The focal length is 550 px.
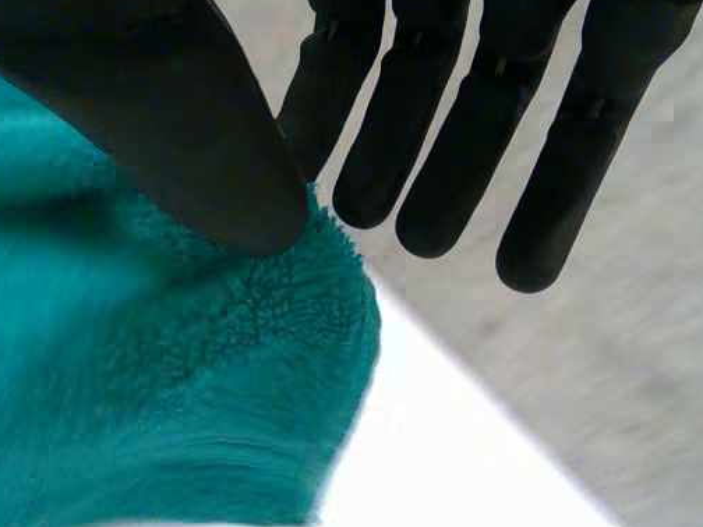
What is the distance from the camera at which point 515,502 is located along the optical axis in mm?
568

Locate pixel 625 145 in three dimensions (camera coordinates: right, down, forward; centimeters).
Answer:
(30.9, -13.3, 61.7)

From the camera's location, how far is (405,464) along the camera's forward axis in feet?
1.675

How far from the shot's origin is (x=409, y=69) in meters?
0.131

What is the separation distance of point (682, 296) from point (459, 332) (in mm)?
268

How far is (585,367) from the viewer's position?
66.5 centimetres

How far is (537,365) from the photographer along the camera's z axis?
2.275 ft

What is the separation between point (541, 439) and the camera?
0.699m

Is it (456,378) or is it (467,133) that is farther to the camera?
(456,378)

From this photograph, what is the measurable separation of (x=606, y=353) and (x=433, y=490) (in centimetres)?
29.1

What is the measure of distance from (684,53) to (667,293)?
0.259 m

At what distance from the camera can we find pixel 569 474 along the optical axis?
68.4 cm

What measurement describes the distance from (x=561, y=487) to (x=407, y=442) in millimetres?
248

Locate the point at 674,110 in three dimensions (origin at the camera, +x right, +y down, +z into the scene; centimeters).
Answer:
(34.9, -16.5, 58.8)

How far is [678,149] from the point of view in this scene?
59.1 centimetres

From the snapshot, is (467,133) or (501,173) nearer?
(467,133)

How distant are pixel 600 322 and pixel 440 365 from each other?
203 mm

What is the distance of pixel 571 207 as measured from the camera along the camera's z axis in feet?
0.390

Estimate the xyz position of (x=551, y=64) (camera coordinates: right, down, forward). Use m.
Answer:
(0.236, -0.235, 0.647)

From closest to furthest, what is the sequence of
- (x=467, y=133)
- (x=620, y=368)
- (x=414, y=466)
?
1. (x=467, y=133)
2. (x=414, y=466)
3. (x=620, y=368)

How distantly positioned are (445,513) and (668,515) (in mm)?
332

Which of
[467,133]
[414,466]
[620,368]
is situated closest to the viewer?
[467,133]

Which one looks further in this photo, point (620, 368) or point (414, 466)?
point (620, 368)
